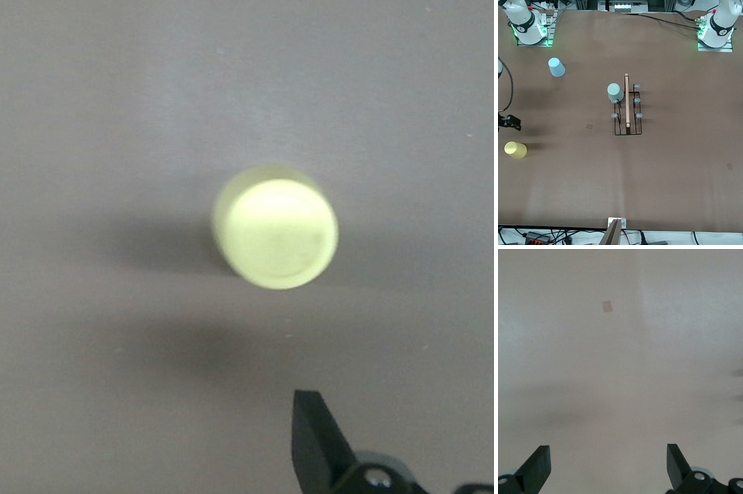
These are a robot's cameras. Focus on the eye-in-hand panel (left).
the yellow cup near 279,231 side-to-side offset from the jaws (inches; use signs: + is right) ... 2.4
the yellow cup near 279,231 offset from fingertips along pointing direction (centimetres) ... 9.9
